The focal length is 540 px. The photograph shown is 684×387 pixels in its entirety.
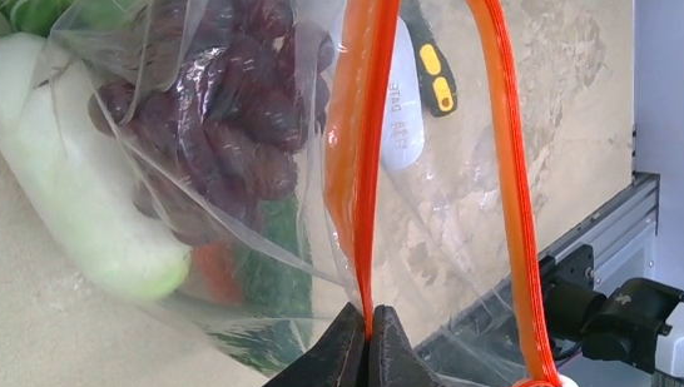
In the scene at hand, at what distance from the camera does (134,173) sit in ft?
0.80

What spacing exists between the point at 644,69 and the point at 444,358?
1.624 feet

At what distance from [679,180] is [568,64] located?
0.992 feet

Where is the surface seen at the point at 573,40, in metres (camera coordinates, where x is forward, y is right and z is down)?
(0.568, 0.250, -0.165)

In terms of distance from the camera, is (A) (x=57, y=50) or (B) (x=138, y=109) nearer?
(B) (x=138, y=109)

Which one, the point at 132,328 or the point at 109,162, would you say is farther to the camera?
the point at 132,328

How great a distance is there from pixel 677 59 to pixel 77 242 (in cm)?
72.0

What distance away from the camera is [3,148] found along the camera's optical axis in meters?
0.25

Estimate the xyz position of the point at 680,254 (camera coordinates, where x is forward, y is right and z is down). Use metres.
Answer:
(0.752, 0.507, 0.091)

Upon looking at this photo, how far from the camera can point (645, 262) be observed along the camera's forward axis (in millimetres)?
773

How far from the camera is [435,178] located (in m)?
0.47

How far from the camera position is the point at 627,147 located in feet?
2.25

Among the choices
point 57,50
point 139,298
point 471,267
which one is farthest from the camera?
point 471,267

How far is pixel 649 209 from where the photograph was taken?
0.75m

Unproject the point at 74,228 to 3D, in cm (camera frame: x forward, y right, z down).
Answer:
(25.2, -11.7, 1.6)

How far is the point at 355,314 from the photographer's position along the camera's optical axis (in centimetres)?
12.8

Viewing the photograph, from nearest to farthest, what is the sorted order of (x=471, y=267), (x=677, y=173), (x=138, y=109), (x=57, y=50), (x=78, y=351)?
(x=138, y=109) < (x=57, y=50) < (x=78, y=351) < (x=471, y=267) < (x=677, y=173)

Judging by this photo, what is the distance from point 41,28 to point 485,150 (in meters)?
0.37

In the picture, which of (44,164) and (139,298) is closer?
(44,164)

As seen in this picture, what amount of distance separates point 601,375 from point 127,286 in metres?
0.71

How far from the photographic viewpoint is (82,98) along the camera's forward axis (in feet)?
0.80

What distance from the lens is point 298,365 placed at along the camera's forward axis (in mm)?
97

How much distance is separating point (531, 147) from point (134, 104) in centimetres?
43.9
